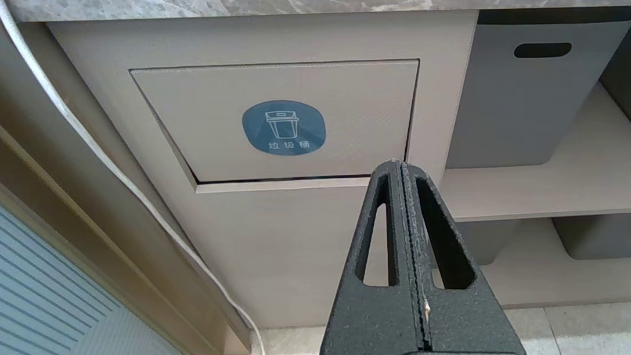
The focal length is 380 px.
Am I right that the sticker is wider than 2.6 inches? Format: JSON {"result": true}
